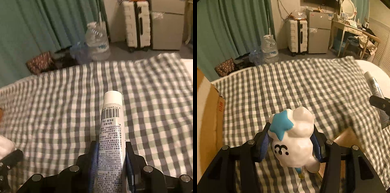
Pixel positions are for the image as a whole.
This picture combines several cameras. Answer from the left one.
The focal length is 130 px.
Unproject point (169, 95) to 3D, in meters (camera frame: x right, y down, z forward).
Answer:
(0.127, -0.004, 0.194)

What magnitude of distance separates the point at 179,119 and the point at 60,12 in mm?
1961

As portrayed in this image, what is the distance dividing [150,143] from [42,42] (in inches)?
75.19

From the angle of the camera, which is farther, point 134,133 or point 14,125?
point 14,125

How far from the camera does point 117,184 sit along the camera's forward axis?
7.8 cm

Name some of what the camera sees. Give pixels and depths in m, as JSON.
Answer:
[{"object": "printed tube", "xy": [111, 152], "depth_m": 0.097}]

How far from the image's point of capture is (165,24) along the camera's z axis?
105.2 cm

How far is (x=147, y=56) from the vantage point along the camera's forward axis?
130.0 centimetres

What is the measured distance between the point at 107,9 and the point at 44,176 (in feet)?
5.851

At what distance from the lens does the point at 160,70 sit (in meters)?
0.233

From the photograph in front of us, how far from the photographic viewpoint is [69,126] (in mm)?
217

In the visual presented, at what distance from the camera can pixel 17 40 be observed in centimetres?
116.5

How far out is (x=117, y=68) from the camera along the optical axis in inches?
10.69

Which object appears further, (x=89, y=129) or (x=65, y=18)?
(x=65, y=18)

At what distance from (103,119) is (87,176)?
2.51 inches

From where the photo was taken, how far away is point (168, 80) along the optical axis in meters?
0.214

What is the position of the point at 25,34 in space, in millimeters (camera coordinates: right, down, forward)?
(-914, -815, 1280)

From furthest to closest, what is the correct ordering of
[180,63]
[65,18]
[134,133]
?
[65,18], [180,63], [134,133]
